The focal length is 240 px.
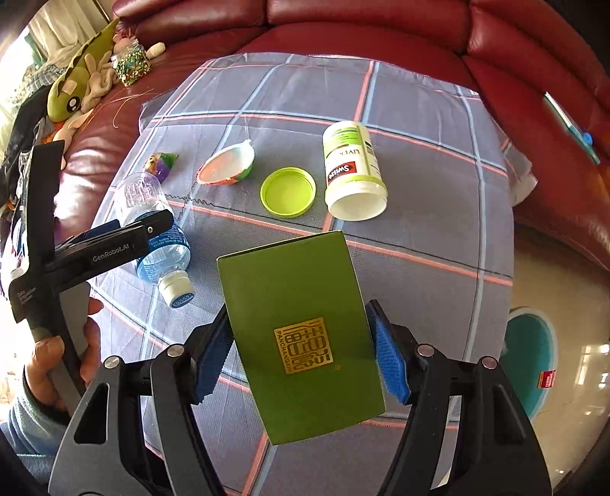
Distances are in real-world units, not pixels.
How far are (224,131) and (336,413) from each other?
33.3 centimetres

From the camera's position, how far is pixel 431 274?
201 mm

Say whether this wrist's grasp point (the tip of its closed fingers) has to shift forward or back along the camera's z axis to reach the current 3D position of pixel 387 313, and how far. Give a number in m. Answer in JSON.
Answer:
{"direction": "forward", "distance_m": 0.067}

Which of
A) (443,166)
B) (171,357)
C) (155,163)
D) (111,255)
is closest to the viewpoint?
(171,357)

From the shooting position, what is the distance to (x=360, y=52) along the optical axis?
1.351 ft

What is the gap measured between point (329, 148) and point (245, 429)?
28.9cm

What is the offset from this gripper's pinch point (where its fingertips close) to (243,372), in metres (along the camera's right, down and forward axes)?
(-0.057, 0.083, 0.066)

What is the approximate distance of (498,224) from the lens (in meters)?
0.202

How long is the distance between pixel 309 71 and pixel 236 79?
0.133 m

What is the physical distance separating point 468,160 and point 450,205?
84 millimetres

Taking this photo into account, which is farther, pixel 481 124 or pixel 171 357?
pixel 481 124

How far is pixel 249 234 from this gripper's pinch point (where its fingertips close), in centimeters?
12.9

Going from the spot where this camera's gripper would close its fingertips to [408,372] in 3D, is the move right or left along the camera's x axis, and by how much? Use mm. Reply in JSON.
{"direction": "right", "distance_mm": 36}

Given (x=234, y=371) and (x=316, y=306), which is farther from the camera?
(x=234, y=371)

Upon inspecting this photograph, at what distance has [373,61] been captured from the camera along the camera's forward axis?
33.7 centimetres

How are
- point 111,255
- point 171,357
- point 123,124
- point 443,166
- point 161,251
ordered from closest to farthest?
1. point 171,357
2. point 111,255
3. point 161,251
4. point 443,166
5. point 123,124

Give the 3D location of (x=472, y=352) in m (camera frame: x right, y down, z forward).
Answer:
(0.172, 0.106, 0.170)

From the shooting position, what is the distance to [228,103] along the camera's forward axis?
309mm

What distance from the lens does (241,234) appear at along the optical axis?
23.6 cm

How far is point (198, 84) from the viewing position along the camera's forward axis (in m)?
0.350

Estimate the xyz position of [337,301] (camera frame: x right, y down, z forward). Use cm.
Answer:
(1.6, 2.4, 10.0)

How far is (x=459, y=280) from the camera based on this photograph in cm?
19.4

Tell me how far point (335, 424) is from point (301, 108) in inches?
13.32

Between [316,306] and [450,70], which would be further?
[450,70]

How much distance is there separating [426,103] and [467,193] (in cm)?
16.1

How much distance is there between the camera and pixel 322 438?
0.167 m

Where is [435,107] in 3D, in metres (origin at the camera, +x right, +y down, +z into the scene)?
(0.202, -0.209, 0.264)
